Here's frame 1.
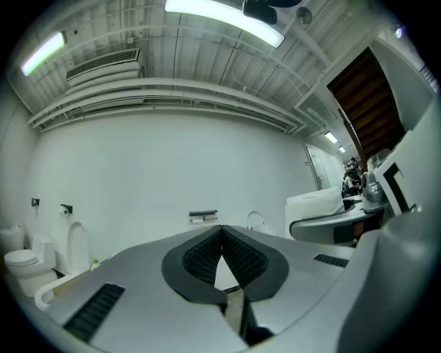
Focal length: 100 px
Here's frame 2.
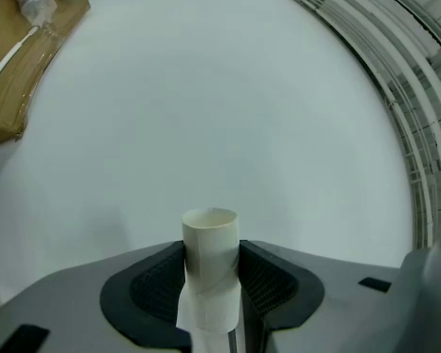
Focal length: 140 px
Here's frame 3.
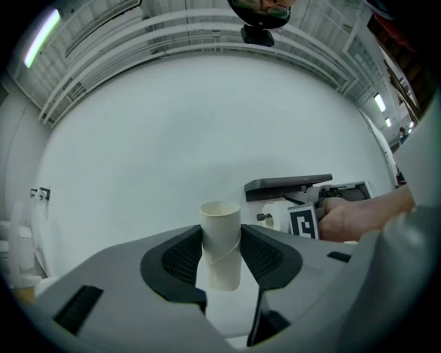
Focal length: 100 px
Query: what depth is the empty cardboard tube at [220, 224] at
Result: around 80 mm
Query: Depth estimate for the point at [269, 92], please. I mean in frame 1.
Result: around 1595 mm
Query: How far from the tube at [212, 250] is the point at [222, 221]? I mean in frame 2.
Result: around 22 mm
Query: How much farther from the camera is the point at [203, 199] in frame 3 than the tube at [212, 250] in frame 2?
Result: 213 mm
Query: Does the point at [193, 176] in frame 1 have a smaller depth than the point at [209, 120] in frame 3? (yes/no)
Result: no
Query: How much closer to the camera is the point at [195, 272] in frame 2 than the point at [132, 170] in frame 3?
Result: 222 mm
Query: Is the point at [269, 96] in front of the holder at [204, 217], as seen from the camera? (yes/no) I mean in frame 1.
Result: no
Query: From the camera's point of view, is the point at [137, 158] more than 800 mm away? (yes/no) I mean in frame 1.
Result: yes
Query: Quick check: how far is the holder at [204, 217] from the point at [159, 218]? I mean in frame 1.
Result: around 493 mm
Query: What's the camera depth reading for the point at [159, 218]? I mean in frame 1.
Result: around 975 mm
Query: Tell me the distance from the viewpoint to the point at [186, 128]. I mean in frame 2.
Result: around 220 mm
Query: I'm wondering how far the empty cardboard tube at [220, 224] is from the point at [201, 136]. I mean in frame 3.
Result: around 339 mm
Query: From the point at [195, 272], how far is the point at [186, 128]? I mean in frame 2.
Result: around 200 mm
